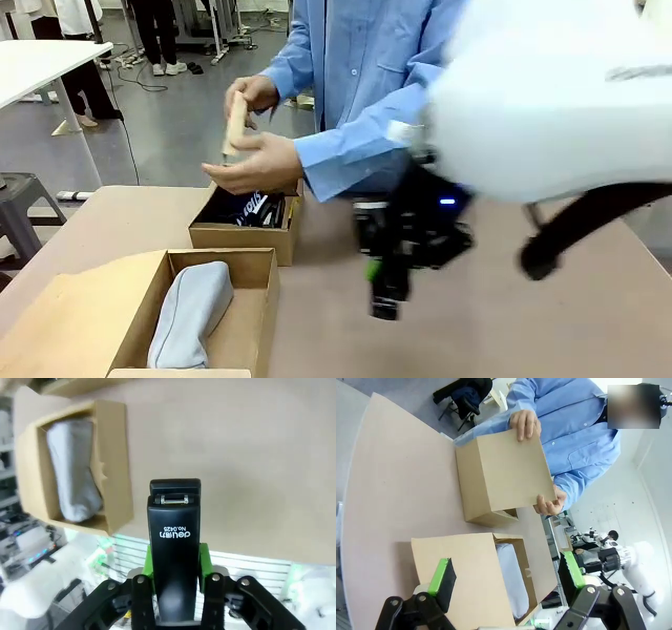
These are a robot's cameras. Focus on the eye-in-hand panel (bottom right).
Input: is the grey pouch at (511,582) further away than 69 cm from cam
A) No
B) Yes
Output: A)
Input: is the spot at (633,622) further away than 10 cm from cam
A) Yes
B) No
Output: B)
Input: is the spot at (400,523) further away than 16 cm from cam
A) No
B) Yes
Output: B)
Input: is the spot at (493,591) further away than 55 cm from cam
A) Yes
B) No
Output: B)
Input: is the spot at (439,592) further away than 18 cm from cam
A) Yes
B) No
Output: B)
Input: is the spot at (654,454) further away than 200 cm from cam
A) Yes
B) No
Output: A)
